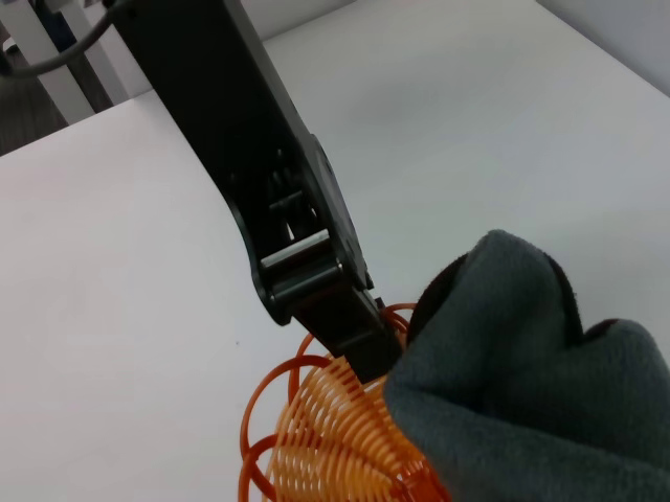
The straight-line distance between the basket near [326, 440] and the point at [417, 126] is 31.3 centimeters.
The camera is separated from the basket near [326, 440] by 21.7 centimeters.
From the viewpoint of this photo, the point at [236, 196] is 16.2 centimeters away.
